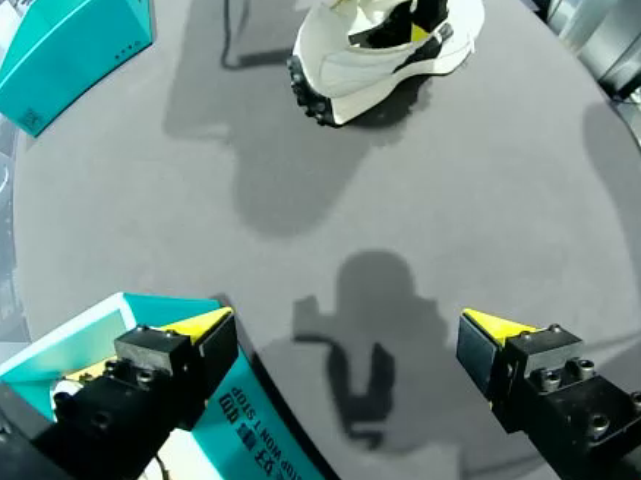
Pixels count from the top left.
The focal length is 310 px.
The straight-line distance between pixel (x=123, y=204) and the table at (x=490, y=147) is 43.3 cm.
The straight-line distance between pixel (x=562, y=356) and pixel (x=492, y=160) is 28.6 cm.
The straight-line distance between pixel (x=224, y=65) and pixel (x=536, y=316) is 47.5 cm.
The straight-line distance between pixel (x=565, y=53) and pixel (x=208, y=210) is 56.8 cm.
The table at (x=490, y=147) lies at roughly 29.4 cm from the camera.
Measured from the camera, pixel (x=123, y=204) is 31.9 cm away.
